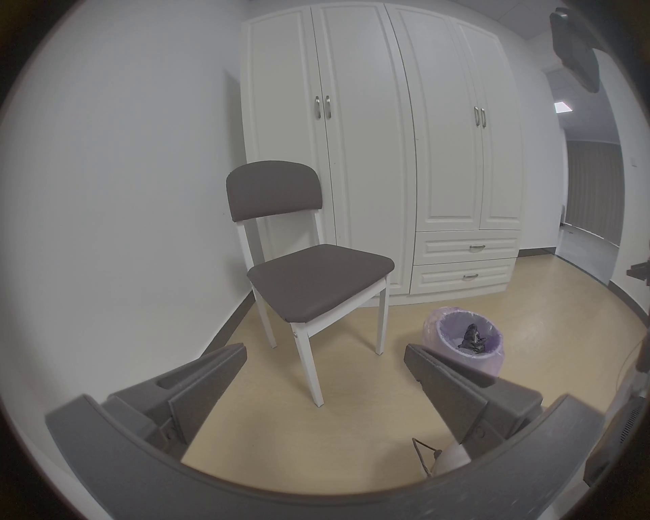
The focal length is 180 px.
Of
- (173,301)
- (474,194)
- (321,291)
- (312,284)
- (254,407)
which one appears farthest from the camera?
(474,194)

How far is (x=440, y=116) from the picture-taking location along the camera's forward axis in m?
0.575

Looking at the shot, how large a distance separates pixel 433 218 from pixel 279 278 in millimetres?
768

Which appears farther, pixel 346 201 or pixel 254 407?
pixel 346 201

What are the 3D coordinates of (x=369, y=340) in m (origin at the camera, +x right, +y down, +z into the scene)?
(0.211, 0.372, 0.772)

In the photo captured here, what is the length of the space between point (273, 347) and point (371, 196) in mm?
846

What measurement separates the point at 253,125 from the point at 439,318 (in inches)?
44.34

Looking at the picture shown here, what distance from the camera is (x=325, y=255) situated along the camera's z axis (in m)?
0.637

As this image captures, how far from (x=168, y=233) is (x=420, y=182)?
109.6 cm

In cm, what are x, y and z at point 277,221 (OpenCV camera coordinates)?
(-23.6, -20.0, 84.0)

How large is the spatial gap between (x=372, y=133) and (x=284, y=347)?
3.474 ft

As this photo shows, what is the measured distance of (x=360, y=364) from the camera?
65.8 centimetres

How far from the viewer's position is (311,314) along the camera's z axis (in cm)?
34.6

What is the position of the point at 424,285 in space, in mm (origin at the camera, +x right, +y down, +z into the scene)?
(567, 138, 914)

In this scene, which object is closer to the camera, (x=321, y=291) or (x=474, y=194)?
(x=321, y=291)

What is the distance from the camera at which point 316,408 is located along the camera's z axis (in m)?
0.494

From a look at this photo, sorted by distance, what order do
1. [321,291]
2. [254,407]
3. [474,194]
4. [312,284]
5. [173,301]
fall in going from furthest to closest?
[474,194] → [173,301] → [254,407] → [312,284] → [321,291]

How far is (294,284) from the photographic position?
44.7cm

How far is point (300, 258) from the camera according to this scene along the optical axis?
0.624m

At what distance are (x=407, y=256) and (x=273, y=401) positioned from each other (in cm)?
88.5

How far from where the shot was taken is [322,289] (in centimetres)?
41.5

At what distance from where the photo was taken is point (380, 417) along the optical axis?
440mm

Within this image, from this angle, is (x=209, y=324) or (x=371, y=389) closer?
(x=371, y=389)
